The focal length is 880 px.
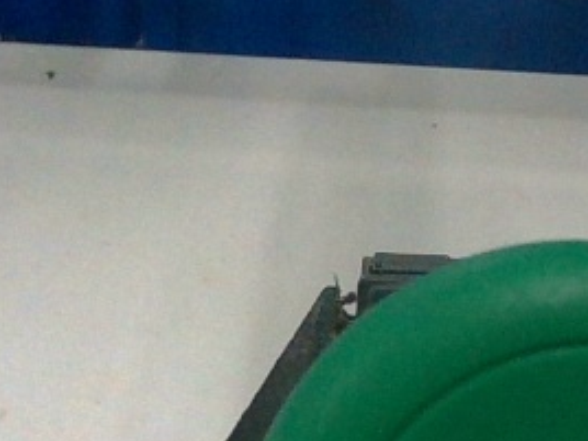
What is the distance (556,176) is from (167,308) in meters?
0.187

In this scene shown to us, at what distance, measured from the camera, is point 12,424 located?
0.343 metres

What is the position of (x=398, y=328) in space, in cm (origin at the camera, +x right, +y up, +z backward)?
(0.8, -0.8, -6.8)

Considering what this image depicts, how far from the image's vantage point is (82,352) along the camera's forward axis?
0.361 metres

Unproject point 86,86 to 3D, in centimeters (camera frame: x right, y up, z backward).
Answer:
(-10.8, 7.2, -47.2)

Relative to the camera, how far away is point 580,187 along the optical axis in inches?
15.76

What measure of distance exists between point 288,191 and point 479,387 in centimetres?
34.6

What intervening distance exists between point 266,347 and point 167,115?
0.498 ft

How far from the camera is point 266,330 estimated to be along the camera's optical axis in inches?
14.16

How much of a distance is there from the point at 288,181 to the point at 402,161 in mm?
55

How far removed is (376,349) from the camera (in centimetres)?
6.8

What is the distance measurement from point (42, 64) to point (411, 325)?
0.451 meters

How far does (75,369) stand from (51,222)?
0.081 meters

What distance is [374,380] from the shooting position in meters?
0.067

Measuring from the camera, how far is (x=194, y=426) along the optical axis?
335 millimetres

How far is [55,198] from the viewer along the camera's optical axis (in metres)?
0.418

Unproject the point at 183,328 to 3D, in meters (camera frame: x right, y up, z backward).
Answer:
(-0.043, -0.042, -0.364)

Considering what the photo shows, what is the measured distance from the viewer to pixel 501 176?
0.407m
